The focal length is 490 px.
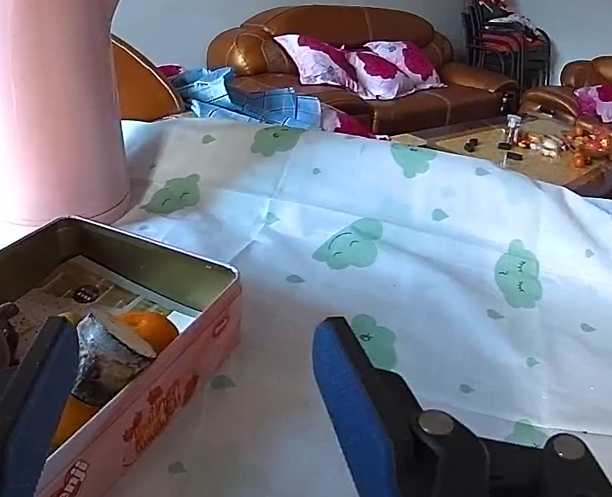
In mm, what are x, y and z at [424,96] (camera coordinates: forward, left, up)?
(2692, -725, 862)

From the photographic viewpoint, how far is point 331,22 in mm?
2798

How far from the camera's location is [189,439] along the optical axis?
223 mm

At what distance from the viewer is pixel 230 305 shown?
26.2 centimetres

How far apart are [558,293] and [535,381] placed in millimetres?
114

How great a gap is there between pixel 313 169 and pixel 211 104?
102.5 centimetres

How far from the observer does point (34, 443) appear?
0.237ft

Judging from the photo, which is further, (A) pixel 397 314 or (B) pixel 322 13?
(B) pixel 322 13

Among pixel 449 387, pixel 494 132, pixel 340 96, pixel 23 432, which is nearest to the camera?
pixel 23 432

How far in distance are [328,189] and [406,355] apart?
0.185m

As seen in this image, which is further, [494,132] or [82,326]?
[494,132]

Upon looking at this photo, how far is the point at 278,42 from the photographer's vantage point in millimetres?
2476

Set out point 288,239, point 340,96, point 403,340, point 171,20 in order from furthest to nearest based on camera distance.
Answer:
point 171,20, point 340,96, point 288,239, point 403,340

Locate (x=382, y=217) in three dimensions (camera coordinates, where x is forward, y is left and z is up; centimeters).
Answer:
(41.3, -6.6, 2.5)

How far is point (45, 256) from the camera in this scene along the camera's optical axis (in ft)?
0.999

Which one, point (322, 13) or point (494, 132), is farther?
point (322, 13)

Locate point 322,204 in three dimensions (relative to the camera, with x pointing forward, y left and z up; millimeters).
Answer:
(422, -14, 38)

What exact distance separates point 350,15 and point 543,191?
9.553ft

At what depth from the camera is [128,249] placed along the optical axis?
30.2cm

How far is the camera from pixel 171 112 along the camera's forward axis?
1233 mm

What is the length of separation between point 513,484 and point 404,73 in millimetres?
2949

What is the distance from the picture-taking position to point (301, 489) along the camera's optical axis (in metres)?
0.206

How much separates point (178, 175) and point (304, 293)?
0.643 feet
